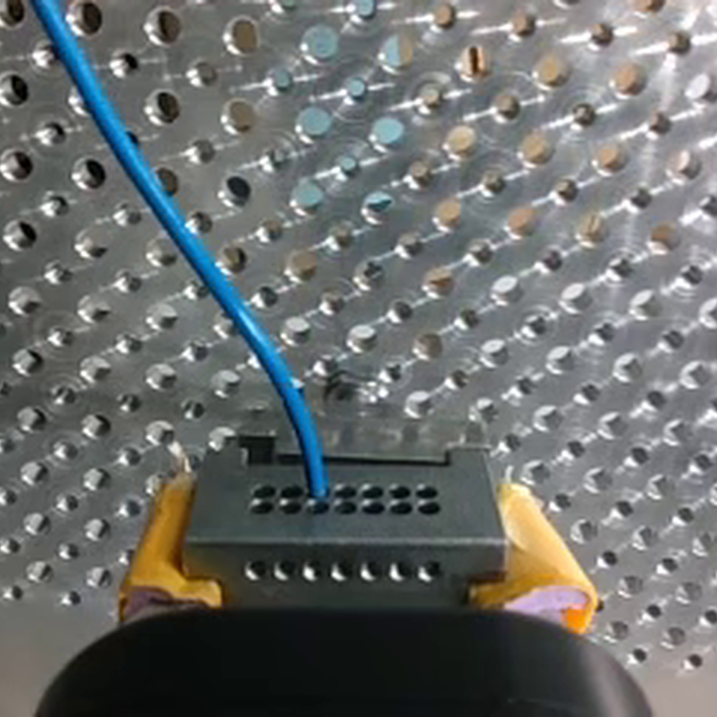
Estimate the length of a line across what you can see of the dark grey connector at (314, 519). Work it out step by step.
True size: about 4.1 cm
Edges: (183, 519), (500, 519)
Apparent size = 500 - 183 = 317 px
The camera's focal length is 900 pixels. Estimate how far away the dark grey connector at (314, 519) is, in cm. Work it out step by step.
Distance from the camera = focal length * true size / apparent size = 900 * 4.1 / 317 = 11.6 cm
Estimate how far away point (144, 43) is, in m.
0.23
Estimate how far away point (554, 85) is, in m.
0.24
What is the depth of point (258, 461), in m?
0.13
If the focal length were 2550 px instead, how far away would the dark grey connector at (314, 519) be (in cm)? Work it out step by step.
Distance from the camera = focal length * true size / apparent size = 2550 * 4.1 / 317 = 33.0 cm
